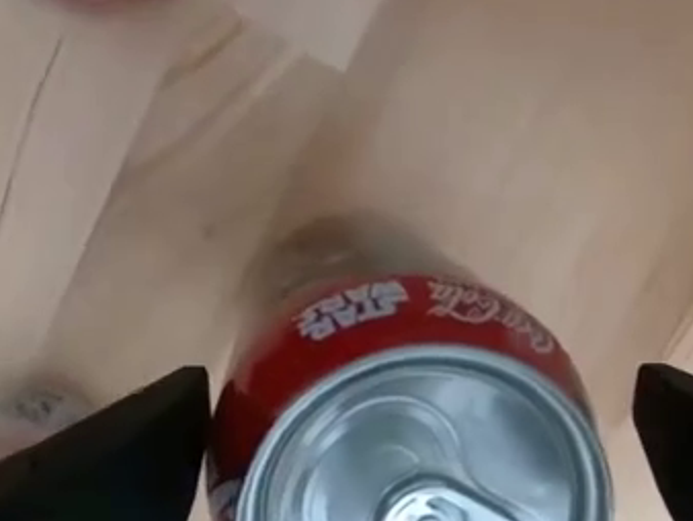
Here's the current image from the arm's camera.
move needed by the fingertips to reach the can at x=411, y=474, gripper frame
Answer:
0.5 centimeters to the left, 0.2 centimeters down, 2.0 centimeters back
